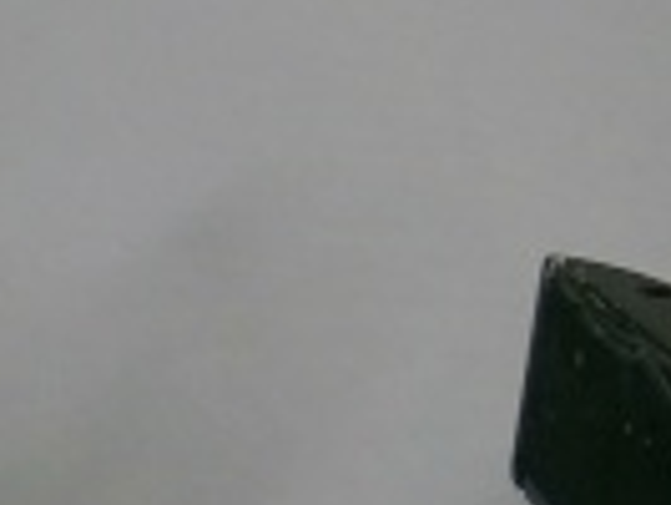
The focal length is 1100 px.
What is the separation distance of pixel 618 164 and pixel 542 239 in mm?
21

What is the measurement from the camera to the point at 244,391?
0.517 ft

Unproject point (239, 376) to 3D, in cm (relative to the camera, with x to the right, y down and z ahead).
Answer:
(-1.4, 1.8, 15.8)

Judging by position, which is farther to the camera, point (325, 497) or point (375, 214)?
point (375, 214)

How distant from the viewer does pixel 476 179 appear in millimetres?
184

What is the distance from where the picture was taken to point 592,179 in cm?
19.0

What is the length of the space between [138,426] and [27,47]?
0.064 meters

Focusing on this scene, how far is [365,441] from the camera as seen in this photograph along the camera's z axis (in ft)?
0.523

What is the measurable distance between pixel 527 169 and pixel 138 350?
0.071 metres

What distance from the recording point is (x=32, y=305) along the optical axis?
0.155m

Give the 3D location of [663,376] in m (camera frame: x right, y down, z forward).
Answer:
(0.025, 0.010, 0.091)

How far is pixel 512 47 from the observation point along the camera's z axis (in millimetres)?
196

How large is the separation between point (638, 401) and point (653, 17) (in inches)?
5.03

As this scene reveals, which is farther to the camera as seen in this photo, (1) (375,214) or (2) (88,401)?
(1) (375,214)

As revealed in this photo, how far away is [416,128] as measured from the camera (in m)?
0.185

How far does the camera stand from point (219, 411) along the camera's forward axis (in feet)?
0.510

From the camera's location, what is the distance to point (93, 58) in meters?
0.174

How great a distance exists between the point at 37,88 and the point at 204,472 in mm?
66

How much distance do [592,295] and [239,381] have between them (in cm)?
6.7

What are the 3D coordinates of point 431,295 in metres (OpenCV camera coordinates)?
(0.014, 0.007, 0.173)
